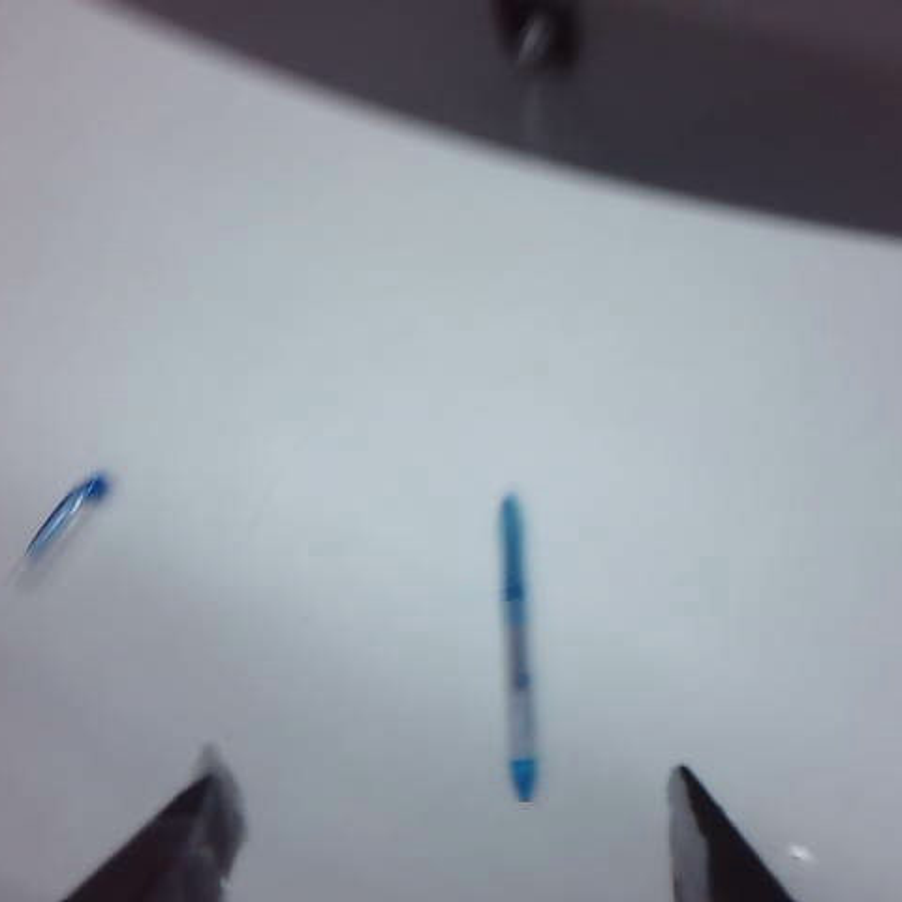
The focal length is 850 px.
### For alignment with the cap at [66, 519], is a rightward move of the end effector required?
no

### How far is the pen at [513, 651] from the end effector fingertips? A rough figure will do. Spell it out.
thirty centimetres

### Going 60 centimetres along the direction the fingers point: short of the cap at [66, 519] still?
no

